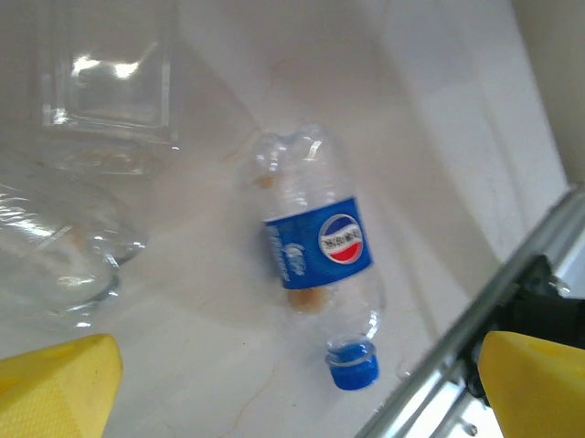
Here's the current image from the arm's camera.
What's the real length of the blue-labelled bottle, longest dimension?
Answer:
About 15.4 cm.
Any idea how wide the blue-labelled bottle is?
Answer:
About 5.2 cm.
